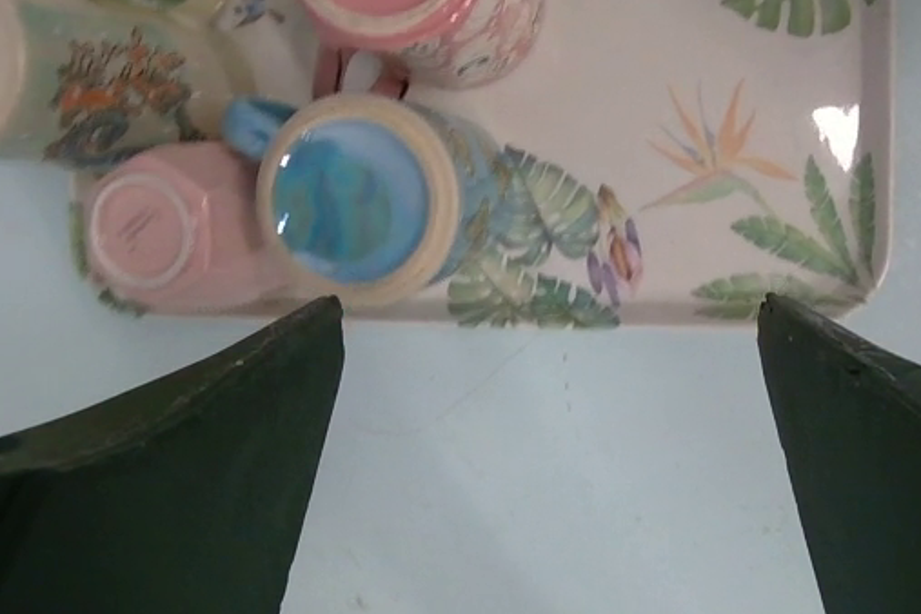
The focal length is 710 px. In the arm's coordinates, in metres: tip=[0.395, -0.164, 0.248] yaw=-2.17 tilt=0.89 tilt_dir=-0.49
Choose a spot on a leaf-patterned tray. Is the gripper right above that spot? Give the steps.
Leaf-patterned tray: at (771, 149)
Where the gripper would land: (616, 259)
Offset right in the image ≈ 0.080 m
Offset up in the image ≈ 0.056 m
Image right, in the arm's axes = (cos(yaw), sin(yaw)) = (cos(-2.17), sin(-2.17)) = (-0.564, -0.826)
Image up, in the arm's axes = (-sin(yaw), cos(yaw)) = (0.826, -0.564)
Move = offset right × image right + offset up × image up = 0.080 × (-0.564, -0.826) + 0.056 × (0.826, -0.564) = (0.001, -0.098) m
Goal = tip + move = (0.395, -0.164) + (0.001, -0.098) = (0.396, -0.262) m
Distance to move = √(0.001² + (-0.098)²) = 0.098 m
Lined up (within 0.02 m)? 0.098 ≥ 0.02, so no
